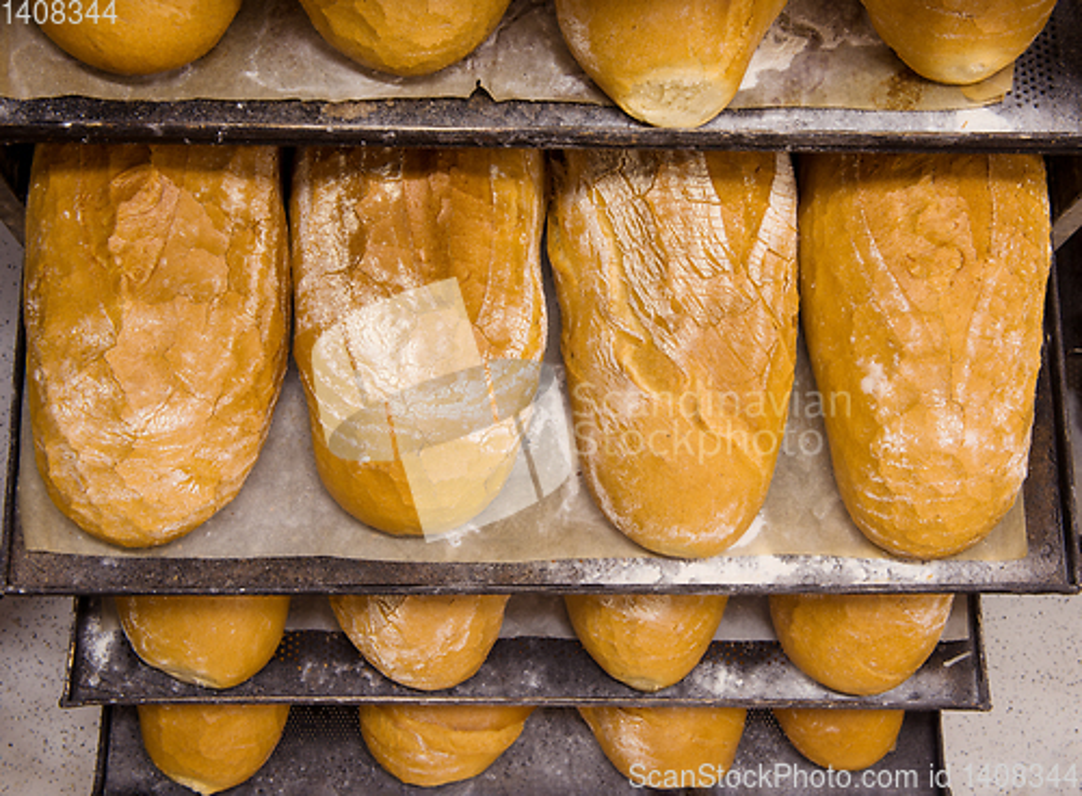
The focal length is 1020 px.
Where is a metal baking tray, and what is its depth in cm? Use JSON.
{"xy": [604, 576], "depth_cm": 58.3}
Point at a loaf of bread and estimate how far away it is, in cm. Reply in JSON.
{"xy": [678, 336], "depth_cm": 55.2}
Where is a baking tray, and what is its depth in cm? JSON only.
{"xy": [509, 675], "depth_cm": 68.4}
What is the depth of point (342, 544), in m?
0.582
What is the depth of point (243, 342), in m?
0.561
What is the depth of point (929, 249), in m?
0.548
